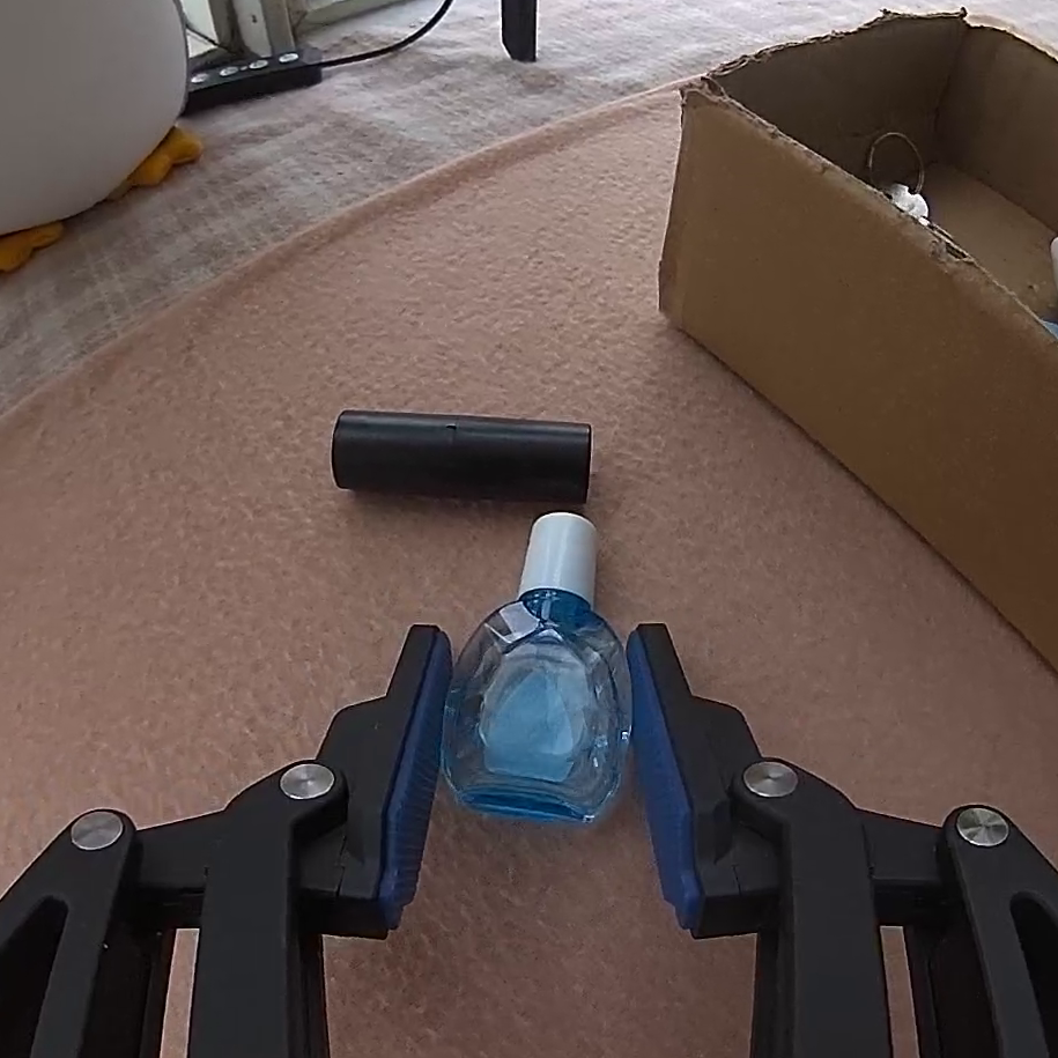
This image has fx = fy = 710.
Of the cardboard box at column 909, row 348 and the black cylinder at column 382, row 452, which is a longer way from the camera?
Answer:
The black cylinder
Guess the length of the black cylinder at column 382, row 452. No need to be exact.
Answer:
0.05 m
